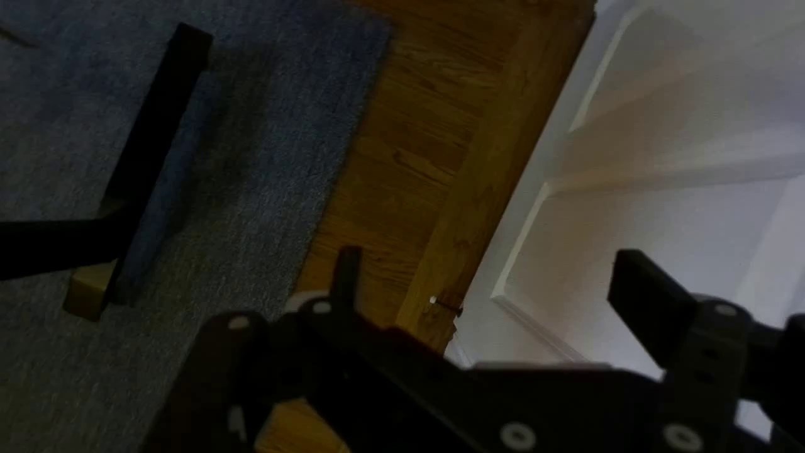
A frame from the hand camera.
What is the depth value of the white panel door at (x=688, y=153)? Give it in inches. In this image, the depth of the white panel door at (x=688, y=153) is roughly 18.4 inches.
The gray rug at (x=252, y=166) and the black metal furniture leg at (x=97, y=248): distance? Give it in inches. A string stretched from the gray rug at (x=252, y=166) to the black metal furniture leg at (x=97, y=248) would measure 14.1 inches.
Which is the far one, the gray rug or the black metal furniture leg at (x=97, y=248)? Of the pair the gray rug and the black metal furniture leg at (x=97, y=248), the one farther out is the gray rug.
